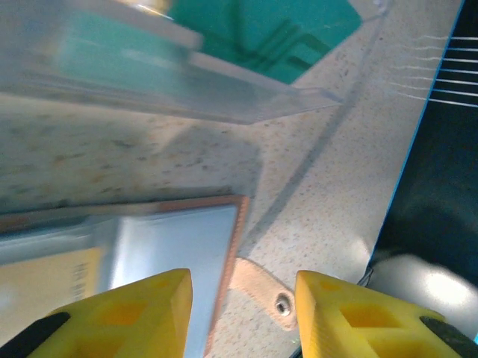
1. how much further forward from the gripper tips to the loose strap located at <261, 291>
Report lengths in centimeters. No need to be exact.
5 cm forward.
